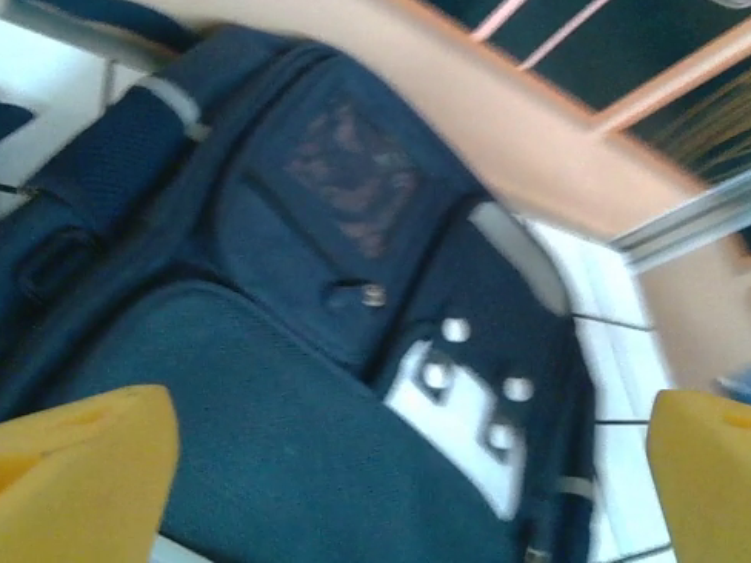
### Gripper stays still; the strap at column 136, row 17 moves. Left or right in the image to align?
right

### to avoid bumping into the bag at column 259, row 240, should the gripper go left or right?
right

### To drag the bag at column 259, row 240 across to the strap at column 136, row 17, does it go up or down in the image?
up

